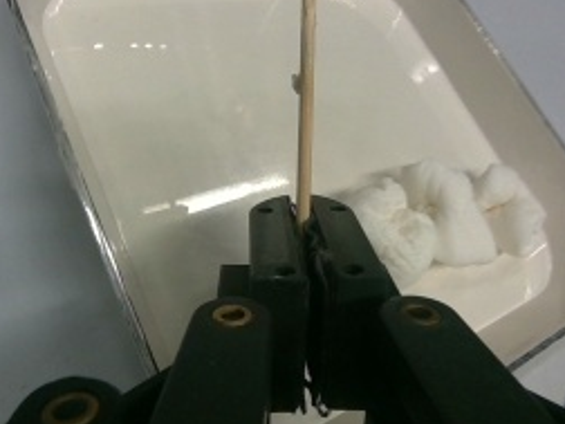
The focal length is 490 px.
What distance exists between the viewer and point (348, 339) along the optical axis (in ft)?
0.24

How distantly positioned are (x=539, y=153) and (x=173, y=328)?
0.441ft

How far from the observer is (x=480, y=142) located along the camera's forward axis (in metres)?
0.18

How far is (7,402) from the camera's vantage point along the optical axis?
3.52 inches

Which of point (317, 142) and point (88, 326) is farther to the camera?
point (317, 142)

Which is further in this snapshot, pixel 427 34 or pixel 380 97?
pixel 427 34

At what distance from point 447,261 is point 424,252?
14 mm

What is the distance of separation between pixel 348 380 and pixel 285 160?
0.08m

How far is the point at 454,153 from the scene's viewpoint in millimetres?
171

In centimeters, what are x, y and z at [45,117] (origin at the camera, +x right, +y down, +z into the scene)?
(-5.9, -2.3, 11.8)

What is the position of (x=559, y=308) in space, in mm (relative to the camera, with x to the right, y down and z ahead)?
(84, 29, 152)

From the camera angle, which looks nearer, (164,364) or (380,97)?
(164,364)

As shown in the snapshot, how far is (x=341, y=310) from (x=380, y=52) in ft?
0.43

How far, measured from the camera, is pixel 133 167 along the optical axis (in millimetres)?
120

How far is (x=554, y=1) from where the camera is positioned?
25.7cm

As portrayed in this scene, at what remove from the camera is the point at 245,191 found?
0.13 metres

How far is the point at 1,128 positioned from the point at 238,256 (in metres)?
0.07

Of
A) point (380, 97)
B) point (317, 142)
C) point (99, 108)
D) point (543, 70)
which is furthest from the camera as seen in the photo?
point (543, 70)

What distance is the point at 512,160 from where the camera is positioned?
17.4 centimetres

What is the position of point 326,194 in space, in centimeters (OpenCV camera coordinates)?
(1.2, -0.5, 14.1)

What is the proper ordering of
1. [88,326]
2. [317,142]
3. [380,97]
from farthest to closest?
[380,97], [317,142], [88,326]

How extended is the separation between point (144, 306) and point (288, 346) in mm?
43

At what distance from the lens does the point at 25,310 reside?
97 mm
